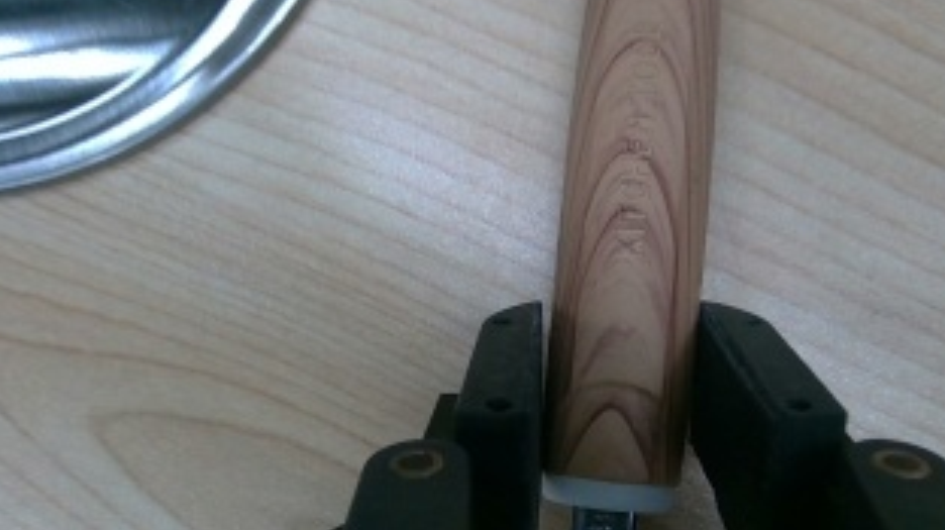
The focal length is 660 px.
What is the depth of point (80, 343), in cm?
11.4
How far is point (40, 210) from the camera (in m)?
0.117
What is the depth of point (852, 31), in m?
0.122
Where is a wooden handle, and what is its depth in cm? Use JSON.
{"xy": [634, 207], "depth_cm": 8.8}
